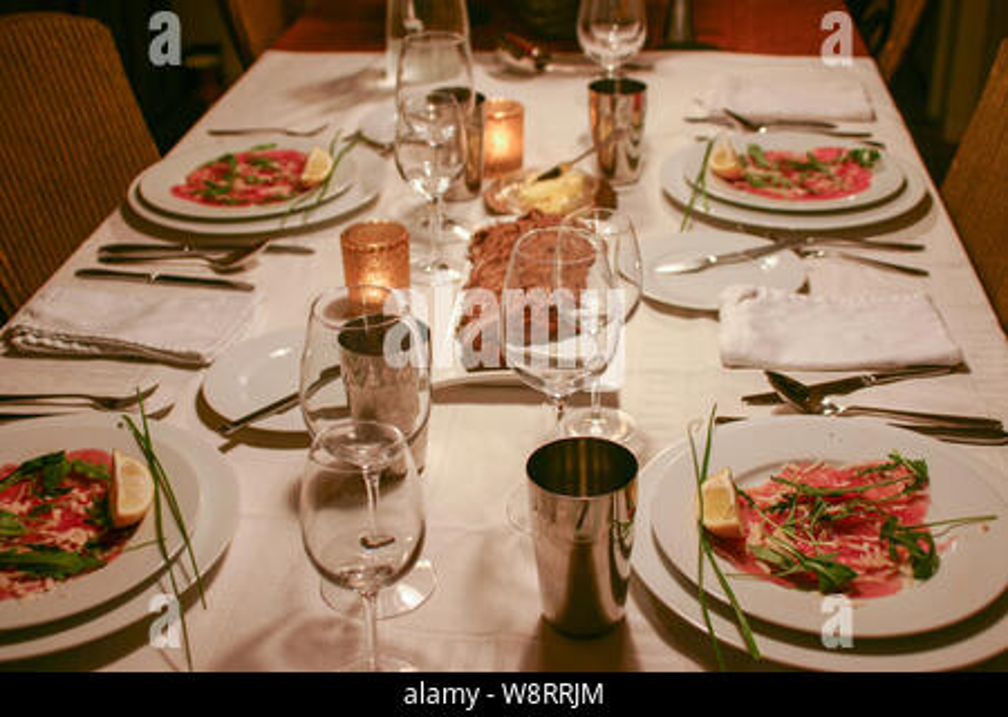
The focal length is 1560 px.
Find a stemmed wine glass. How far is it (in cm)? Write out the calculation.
Pixel: (370, 388)
Endpoints: (355, 287), (399, 612)
Size in pixels = sqrt((399 - 355)^2 + (612 - 287)^2) = 328 px
Real size ≈ 23.5 cm
Distance from the camera = focal length * real size / size in pixels = 1560 * 23.5 / 328 = 111.8 cm
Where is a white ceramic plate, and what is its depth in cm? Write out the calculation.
Pixel: (794, 218)
Endpoints: (664, 191), (915, 207)
Size in pixels = sqrt((915 - 664)^2 + (207 - 191)^2) = 252 px
Real size ≈ 24.3 cm
Distance from the camera = focal length * real size / size in pixels = 1560 * 24.3 / 252 = 150.4 cm
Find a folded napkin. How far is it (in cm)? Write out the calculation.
Pixel: (832, 330)
Endpoints: (722, 326), (950, 339)
Size in pixels = sqrt((950 - 722)^2 + (339 - 326)^2) = 228 px
Real size ≈ 18.9 cm
Distance from the camera = focal length * real size / size in pixels = 1560 * 18.9 / 228 = 129.3 cm
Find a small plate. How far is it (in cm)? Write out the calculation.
Pixel: (196, 157)
Endpoints: (137, 187), (357, 175)
Size in pixels = sqrt((357 - 137)^2 + (187 - 175)^2) = 220 px
Real size ≈ 22.3 cm
Distance from the camera = focal length * real size / size in pixels = 1560 * 22.3 / 220 = 158.1 cm
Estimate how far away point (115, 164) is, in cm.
181.5
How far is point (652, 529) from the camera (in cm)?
106.2
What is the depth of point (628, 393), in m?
1.247
